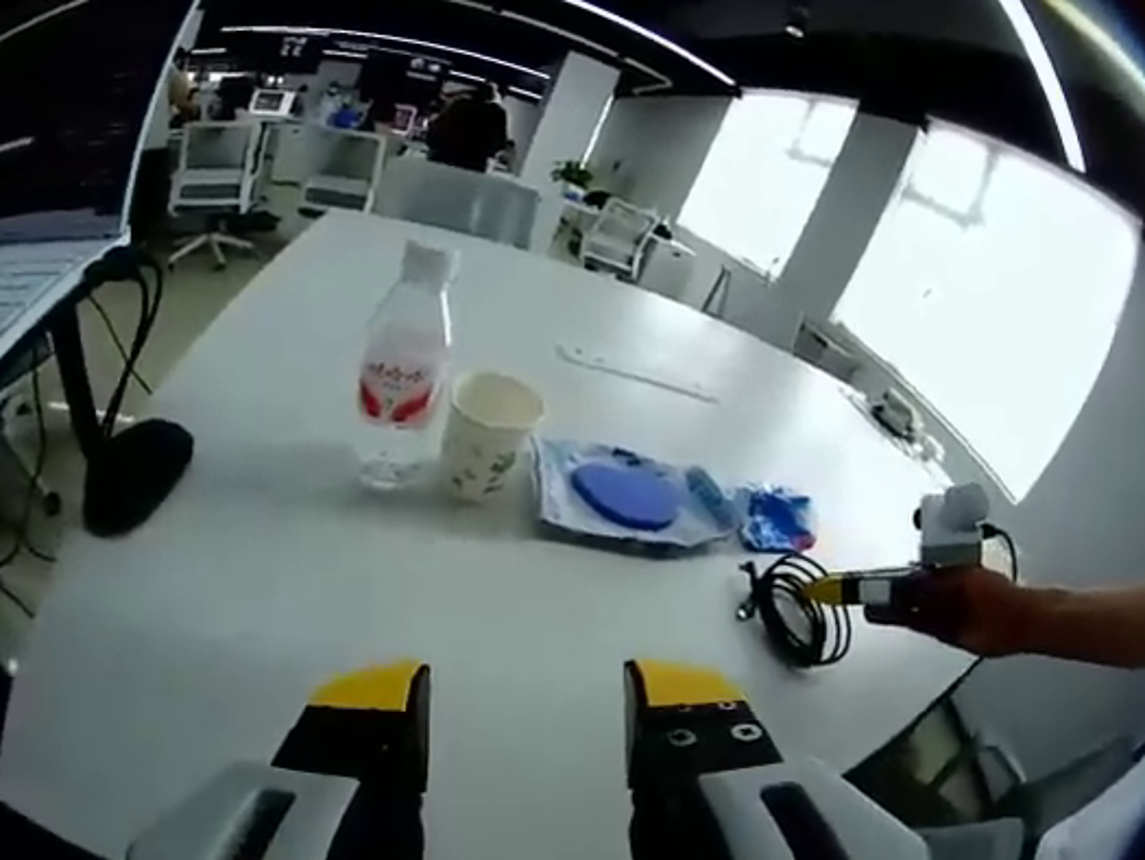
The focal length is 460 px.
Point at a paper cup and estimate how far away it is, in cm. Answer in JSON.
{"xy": [489, 433], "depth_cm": 29.4}
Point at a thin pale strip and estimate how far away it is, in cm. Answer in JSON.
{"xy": [635, 374], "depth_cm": 66.4}
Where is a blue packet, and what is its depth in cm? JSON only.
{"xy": [773, 518], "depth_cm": 47.2}
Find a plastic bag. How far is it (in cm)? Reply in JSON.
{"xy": [629, 490], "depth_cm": 40.2}
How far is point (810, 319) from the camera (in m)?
2.581
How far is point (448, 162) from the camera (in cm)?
228.6
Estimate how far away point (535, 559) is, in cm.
32.4
